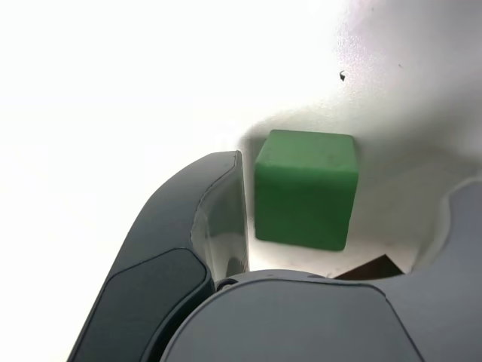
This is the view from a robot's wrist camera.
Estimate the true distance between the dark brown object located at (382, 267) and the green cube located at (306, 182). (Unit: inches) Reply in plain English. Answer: 4 in or so.
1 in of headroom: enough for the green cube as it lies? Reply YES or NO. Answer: NO
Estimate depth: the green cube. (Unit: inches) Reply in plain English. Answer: Roughly 4 in.
